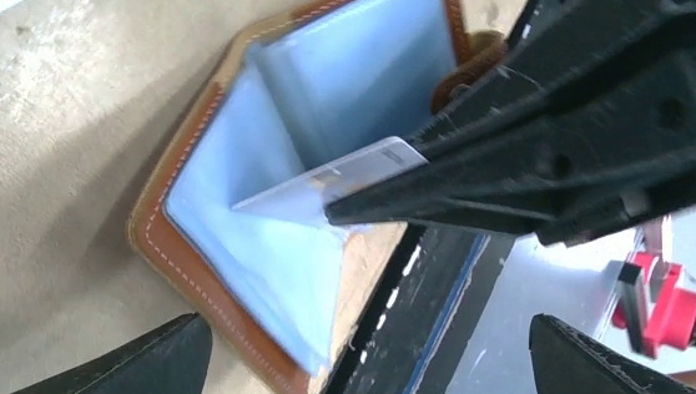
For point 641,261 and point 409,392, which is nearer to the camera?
point 409,392

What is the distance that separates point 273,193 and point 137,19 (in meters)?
0.059

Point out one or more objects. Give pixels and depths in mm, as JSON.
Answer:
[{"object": "holder", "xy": [283, 96], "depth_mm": 181}]

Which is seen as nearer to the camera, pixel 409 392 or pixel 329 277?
pixel 329 277

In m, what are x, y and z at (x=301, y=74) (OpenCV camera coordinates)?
(-0.015, -0.040, 0.180)

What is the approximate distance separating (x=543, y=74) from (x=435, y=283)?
0.183 m

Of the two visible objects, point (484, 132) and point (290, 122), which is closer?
point (484, 132)

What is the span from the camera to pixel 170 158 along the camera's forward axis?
150 millimetres

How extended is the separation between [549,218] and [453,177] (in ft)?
0.153

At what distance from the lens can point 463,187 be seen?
0.532ft

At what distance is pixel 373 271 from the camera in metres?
0.268

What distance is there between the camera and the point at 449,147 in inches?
6.52

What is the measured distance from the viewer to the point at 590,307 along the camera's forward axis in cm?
62.4

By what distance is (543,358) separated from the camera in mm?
128

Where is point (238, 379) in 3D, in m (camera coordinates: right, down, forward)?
(-0.043, 0.073, 0.213)

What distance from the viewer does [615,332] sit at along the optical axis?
918mm

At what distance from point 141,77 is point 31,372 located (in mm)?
87

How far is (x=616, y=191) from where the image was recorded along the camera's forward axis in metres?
0.152
